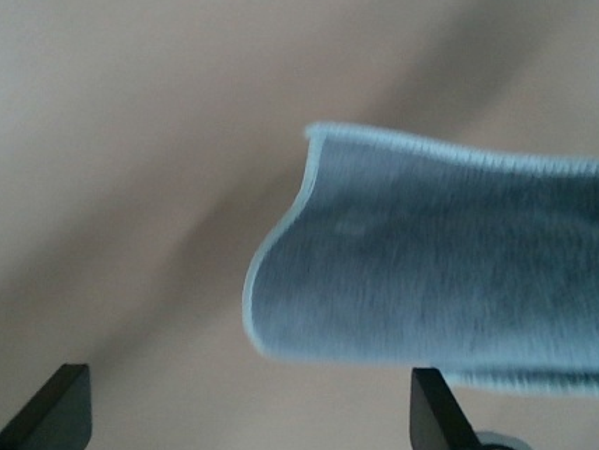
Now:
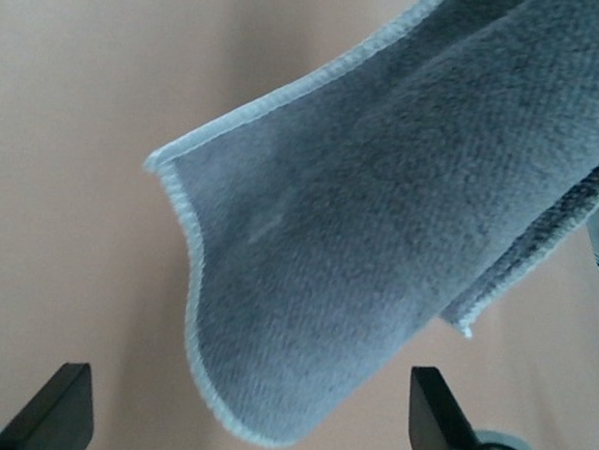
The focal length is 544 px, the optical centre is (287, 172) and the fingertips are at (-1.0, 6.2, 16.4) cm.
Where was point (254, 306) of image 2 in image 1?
[307, 269]
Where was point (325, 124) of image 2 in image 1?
[442, 189]
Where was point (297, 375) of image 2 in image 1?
[303, 329]
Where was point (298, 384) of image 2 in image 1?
[301, 335]
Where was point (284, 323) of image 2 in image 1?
[317, 295]
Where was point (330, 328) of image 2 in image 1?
[341, 322]
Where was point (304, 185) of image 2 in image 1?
[393, 223]
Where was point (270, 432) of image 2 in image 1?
[266, 343]
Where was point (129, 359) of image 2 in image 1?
[220, 206]
